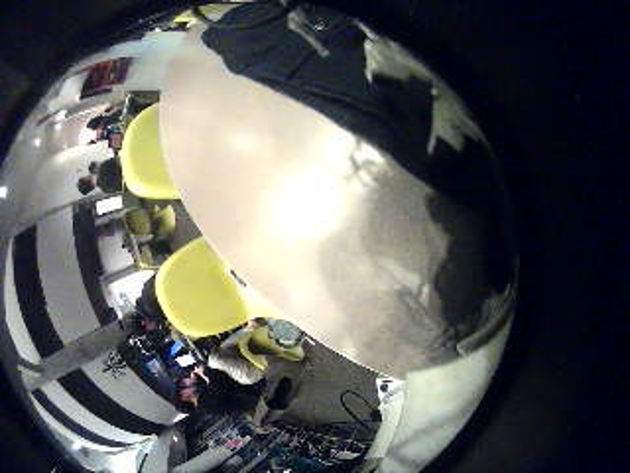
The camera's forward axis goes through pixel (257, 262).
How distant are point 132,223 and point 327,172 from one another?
2528mm

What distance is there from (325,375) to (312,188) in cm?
181.8

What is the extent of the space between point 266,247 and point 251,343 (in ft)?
4.633

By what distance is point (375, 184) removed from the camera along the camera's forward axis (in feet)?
0.202

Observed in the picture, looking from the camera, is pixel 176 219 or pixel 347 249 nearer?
pixel 347 249

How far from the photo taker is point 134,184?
32.9 cm

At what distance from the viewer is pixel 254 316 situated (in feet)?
2.425

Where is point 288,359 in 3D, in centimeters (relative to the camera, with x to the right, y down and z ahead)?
(35.2, 106.8, 141.5)

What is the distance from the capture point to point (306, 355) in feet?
4.305

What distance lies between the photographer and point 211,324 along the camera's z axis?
662 mm

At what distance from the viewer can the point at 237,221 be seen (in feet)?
0.488

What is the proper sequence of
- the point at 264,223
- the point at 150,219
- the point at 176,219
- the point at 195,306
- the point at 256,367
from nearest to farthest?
1. the point at 264,223
2. the point at 195,306
3. the point at 256,367
4. the point at 150,219
5. the point at 176,219

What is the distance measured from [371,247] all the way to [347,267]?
0.82 inches

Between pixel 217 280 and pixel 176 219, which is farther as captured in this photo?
pixel 176 219

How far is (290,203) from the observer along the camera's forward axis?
0.338 feet

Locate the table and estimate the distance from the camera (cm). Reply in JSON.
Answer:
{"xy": [296, 188], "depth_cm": 9.5}

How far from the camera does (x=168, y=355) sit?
6.073ft

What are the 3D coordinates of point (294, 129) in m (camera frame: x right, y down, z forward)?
(0.026, -0.092, 0.077)
